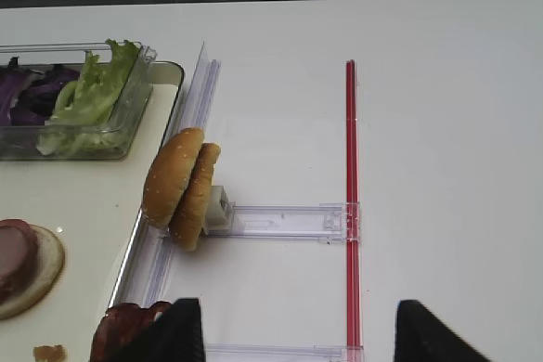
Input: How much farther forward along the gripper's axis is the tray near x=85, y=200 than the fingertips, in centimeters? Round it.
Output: 31
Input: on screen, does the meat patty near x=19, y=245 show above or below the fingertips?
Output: above
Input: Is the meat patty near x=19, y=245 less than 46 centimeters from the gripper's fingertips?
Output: yep
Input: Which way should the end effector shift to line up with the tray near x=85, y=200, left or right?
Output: left
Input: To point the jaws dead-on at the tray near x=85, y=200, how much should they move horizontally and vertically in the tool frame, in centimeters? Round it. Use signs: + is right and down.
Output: (-20, 8)
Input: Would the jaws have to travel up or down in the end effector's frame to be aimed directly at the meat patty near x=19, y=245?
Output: down
